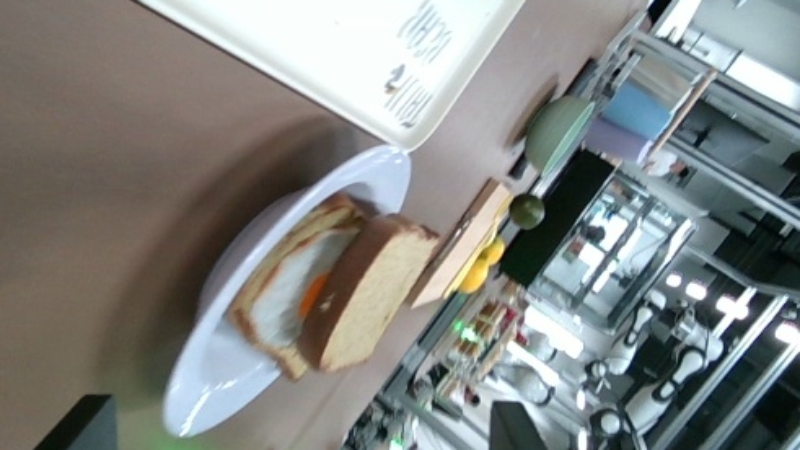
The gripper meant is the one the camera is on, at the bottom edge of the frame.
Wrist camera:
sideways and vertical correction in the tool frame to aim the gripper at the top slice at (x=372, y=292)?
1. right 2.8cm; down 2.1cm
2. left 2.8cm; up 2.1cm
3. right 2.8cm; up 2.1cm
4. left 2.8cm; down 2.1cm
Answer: 1.
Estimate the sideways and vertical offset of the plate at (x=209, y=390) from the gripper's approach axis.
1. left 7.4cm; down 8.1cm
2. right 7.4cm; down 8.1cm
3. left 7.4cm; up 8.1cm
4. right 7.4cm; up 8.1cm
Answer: 1.
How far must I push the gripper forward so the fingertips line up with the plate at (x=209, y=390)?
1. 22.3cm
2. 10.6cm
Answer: 1.
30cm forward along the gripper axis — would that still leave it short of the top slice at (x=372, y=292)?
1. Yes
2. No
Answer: 2.
